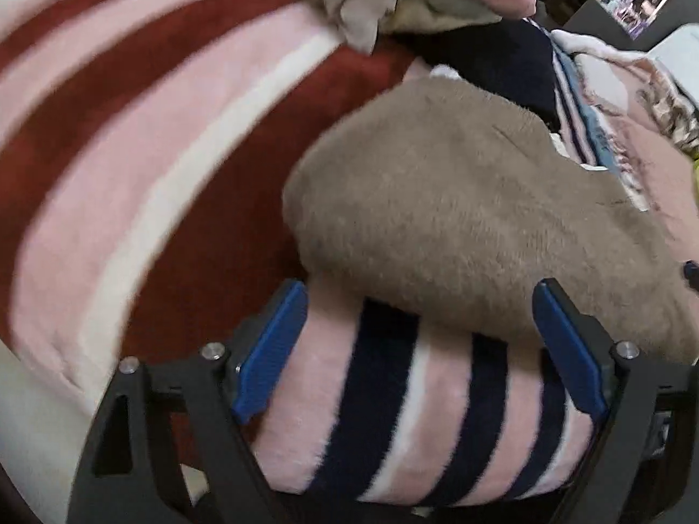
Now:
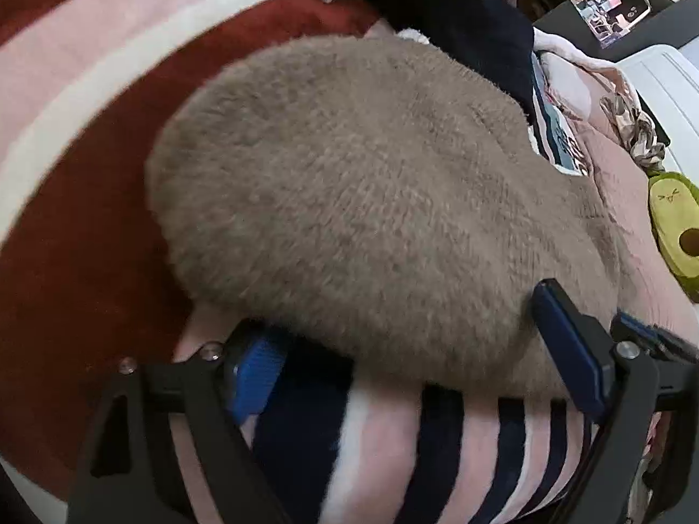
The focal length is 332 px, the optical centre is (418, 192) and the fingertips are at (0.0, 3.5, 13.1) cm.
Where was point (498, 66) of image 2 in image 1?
[523, 82]
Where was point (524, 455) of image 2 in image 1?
[565, 413]
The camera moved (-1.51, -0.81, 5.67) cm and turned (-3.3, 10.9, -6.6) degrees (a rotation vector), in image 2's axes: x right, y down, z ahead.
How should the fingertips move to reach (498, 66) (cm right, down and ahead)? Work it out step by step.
In image 1: (523, 82)
Lens distortion: too large to triangulate
Depth by eye ≈ 32.2 cm
Right of the camera ≈ 8.3 cm
Down from the camera ≈ -13.2 cm
Offset = (right, down, depth) − fingertips = (8.3, -13.2, 32.2) − (0.0, 3.5, 13.1) = (8.3, -16.7, 19.1) cm
Between the fingers? no
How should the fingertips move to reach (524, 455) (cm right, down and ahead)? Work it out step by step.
In image 1: (565, 413)
Lens distortion: too large to triangulate
Depth by eye ≈ 15.4 cm
Right of the camera ≈ 6.8 cm
Down from the camera ≈ 16.8 cm
Offset = (right, down, depth) − fingertips = (6.8, 16.8, 15.4) − (0.0, 3.5, 13.1) = (6.8, 13.3, 2.3) cm
Between the fingers? no
